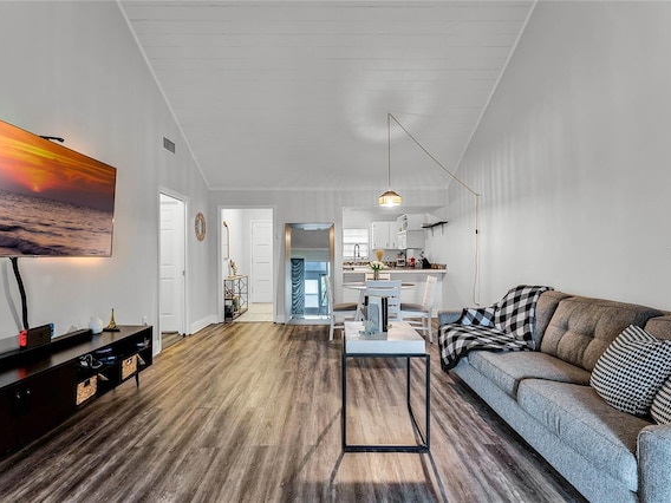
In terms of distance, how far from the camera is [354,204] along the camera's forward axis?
6.48 meters

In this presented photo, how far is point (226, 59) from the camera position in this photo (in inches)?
165

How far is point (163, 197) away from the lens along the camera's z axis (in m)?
5.41

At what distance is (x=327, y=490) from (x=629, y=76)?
3.37 m

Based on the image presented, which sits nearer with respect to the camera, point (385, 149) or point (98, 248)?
point (98, 248)

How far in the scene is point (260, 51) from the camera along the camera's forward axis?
13.5 feet

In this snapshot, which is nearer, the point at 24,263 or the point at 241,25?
the point at 24,263

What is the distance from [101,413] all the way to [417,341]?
2481 mm

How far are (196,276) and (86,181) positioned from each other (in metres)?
2.92

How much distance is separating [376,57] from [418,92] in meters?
0.77

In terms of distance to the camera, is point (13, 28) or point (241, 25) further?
point (241, 25)

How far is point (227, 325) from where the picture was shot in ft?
20.1

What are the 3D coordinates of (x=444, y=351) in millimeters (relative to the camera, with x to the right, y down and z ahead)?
(1039, 951, 3346)

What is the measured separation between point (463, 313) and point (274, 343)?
261cm

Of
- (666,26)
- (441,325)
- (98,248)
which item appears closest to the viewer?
(666,26)

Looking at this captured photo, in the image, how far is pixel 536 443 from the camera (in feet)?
6.82

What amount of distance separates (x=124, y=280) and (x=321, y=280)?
3.40 meters

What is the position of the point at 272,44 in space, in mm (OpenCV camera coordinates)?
(-728, -2381, 4035)

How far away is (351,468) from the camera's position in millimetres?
2033

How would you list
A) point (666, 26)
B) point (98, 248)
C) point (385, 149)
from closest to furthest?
point (666, 26), point (98, 248), point (385, 149)

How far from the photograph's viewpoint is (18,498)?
5.80 feet

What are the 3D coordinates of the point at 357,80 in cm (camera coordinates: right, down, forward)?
(27, -215, 443)

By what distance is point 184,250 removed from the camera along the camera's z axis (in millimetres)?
5202
